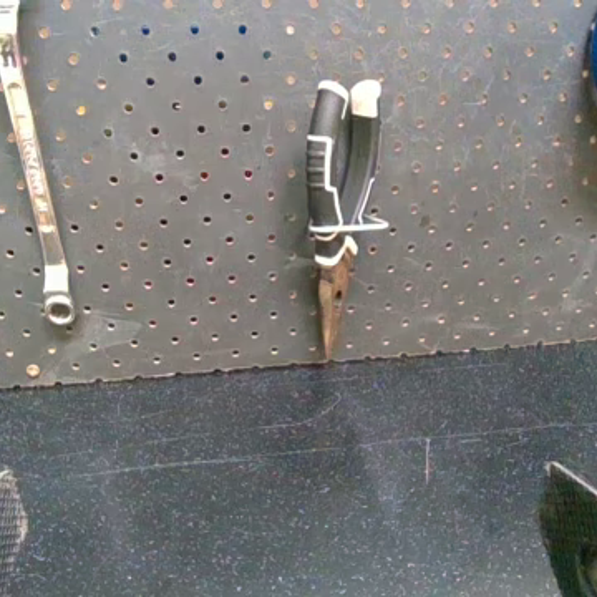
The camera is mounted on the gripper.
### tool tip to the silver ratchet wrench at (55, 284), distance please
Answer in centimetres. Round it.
I'd put it at 25 cm.

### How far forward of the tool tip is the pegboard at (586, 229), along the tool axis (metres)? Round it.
0.29 m or so.

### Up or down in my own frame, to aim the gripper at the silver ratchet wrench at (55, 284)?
You'd move down.

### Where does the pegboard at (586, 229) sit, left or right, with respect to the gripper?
Right, as far as I can tell.

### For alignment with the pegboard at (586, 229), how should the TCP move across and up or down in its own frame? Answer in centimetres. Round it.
It's 20 cm right and 4 cm down in the gripper's frame.

